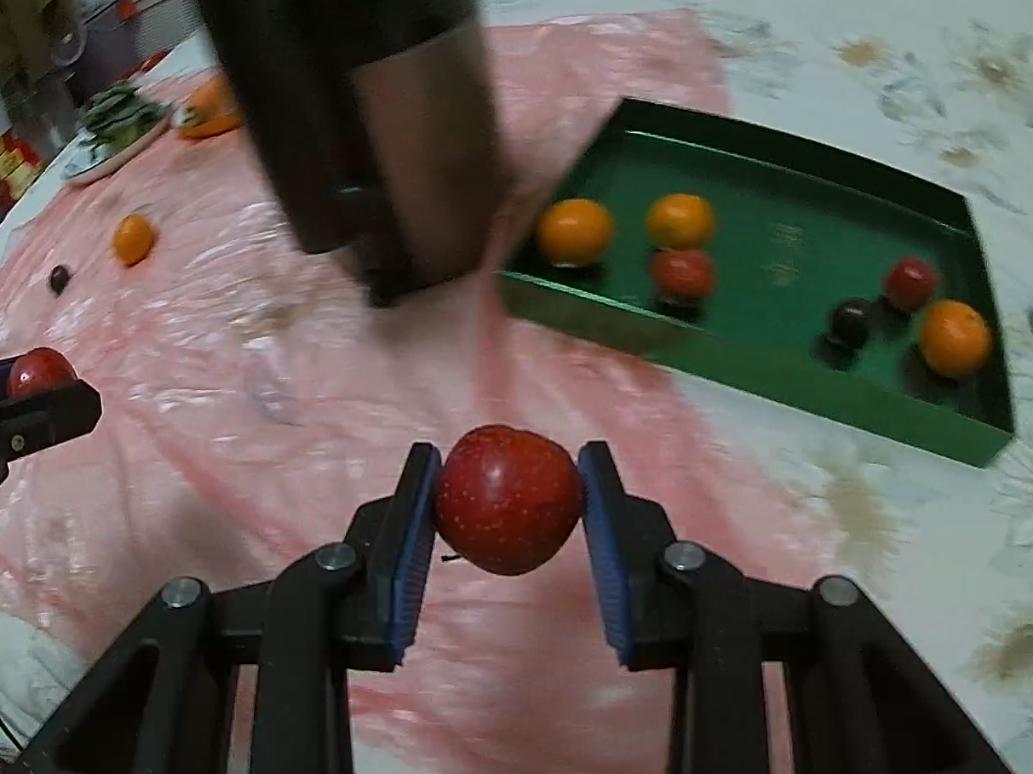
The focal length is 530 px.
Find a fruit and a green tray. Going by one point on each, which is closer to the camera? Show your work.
Fruit: pixel (510, 493), depth ≈ 9.4 cm
Green tray: pixel (812, 224), depth ≈ 31.6 cm
Compare the depths: 9.4 < 31.6
Closer to the camera: fruit
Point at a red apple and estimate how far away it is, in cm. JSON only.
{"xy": [912, 282], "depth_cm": 23.9}
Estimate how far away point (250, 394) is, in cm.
26.3
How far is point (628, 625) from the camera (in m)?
0.063
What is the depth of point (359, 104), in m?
0.231
